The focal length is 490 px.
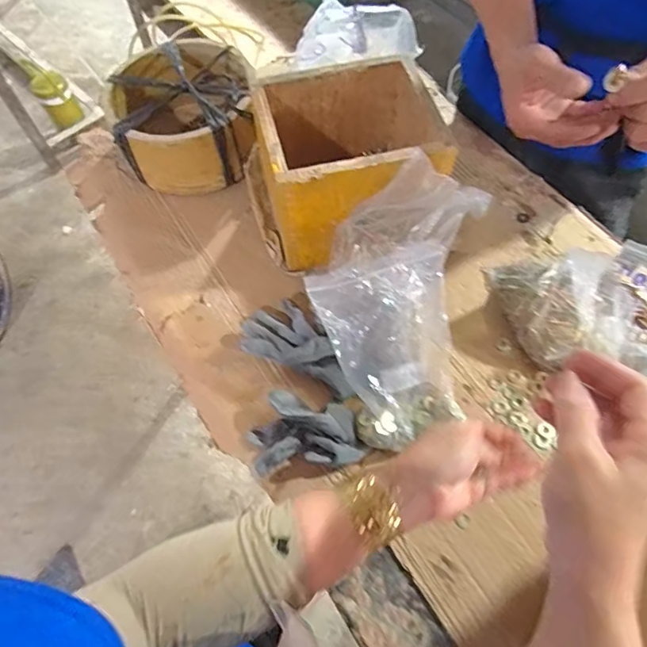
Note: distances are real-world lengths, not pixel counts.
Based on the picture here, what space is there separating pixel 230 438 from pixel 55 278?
4.619ft

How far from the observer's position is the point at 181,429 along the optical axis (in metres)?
1.426

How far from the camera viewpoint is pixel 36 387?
4.954 ft

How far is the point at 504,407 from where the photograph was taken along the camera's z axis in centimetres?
59.1

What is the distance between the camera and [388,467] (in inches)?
14.79

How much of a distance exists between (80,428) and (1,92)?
118.9cm

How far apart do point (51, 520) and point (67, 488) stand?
3.56 inches

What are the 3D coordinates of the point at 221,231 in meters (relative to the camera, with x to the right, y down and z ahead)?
(-0.152, -0.138, 0.727)

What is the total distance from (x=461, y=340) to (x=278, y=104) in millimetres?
387

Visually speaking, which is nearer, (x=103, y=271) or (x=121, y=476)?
(x=121, y=476)

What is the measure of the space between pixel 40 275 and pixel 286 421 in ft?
4.890

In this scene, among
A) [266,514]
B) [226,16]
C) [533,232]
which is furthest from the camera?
[226,16]

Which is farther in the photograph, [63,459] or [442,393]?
[63,459]

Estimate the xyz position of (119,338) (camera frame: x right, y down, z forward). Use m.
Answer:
(-0.664, 0.050, 1.586)

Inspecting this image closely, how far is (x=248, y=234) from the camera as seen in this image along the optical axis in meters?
0.727

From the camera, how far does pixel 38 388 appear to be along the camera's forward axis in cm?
150.7

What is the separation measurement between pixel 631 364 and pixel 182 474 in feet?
3.887

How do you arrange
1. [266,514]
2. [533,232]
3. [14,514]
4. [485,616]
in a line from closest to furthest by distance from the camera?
[266,514] < [485,616] < [533,232] < [14,514]

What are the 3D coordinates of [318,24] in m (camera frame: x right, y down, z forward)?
(-0.008, -0.476, 0.775)

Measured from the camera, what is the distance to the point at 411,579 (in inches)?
19.90

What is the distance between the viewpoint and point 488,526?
1.710ft

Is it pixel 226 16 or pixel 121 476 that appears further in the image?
pixel 226 16

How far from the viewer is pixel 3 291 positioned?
1.543 metres
